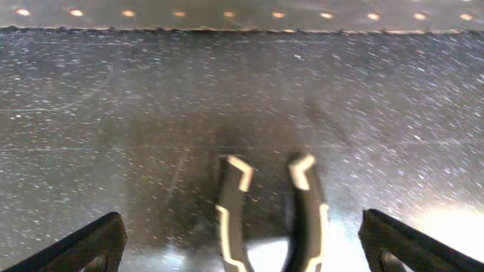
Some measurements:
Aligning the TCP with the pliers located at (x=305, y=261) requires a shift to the right.
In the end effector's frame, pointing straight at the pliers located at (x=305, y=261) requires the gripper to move down.
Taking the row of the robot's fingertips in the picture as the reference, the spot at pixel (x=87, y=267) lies below it.
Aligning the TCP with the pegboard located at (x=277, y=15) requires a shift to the right.
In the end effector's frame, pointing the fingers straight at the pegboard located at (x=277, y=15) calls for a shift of 0.017 meters right and 0.074 meters up.
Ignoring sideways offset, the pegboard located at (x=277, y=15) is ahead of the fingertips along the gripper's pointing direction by 0.078 meters.
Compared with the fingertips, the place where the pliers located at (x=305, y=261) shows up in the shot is lower.
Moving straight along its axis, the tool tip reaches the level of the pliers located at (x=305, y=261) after 0.014 meters.
